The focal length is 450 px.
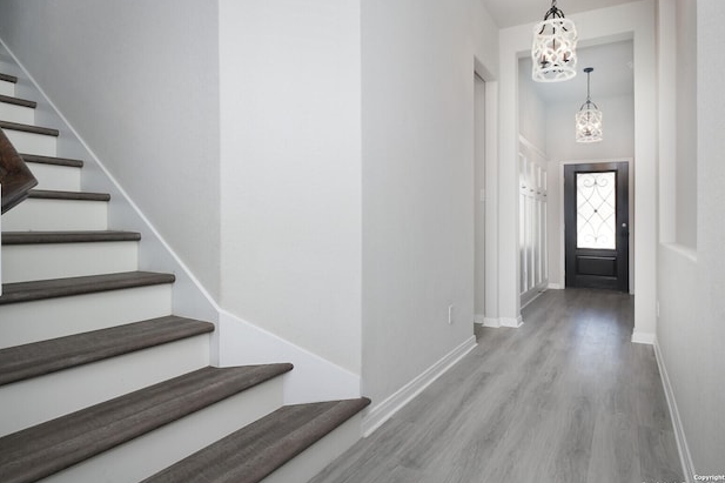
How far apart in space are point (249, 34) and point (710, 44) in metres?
1.72

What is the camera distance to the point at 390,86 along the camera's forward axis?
7.69 ft

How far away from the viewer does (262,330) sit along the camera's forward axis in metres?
2.01

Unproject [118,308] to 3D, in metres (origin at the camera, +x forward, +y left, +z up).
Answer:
(1.90, 1.02, -0.28)

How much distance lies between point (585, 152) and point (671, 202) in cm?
386

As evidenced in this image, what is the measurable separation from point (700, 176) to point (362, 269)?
133 cm

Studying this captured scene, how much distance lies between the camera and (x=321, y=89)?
2.08 m

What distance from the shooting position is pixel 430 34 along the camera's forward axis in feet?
9.29

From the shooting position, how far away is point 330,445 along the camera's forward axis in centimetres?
189

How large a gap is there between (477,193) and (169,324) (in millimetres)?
3221

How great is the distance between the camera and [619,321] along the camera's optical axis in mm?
4603

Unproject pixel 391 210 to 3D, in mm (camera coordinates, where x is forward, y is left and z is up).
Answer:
(2370, -155, 160)

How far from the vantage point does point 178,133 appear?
213 centimetres

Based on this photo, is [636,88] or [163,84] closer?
[163,84]

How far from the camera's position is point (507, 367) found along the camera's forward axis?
3123 millimetres

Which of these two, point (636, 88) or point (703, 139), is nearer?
point (703, 139)

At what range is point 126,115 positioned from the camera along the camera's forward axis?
238cm

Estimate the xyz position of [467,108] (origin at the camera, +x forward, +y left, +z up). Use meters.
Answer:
(3.52, -0.82, 1.04)

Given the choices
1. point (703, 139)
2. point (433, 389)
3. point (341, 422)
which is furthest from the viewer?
point (433, 389)

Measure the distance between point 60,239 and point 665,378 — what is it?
3.29m

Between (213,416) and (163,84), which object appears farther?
(163,84)

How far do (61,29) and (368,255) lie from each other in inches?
92.1

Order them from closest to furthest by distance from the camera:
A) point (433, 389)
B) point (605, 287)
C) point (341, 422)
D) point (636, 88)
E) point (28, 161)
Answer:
1. point (341, 422)
2. point (28, 161)
3. point (433, 389)
4. point (636, 88)
5. point (605, 287)
